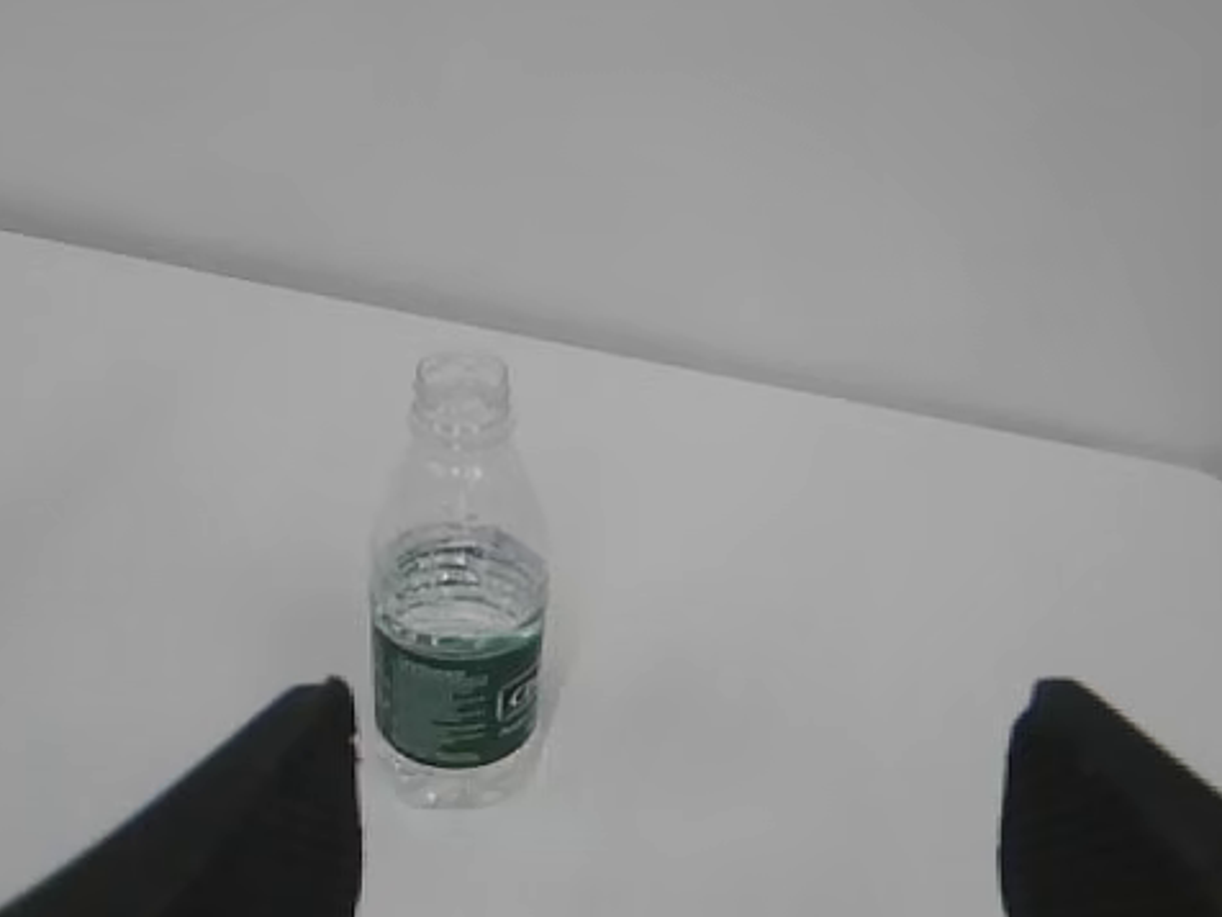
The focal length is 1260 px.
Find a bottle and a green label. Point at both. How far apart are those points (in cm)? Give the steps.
Bottle: pixel (458, 550), depth ≈ 40.9 cm
Green label: pixel (453, 710), depth ≈ 43.2 cm
Difference across the image ≈ 5.6 cm
Depth difference = 43.2 - 40.9 = 2.3 cm
Distance = sqrt(difference across the image^2 + depth difference^2) = sqrt(5.6^2 + 2.3^2) = 6.1 cm
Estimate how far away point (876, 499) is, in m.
0.645
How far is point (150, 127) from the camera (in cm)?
69.2
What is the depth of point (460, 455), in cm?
39.6
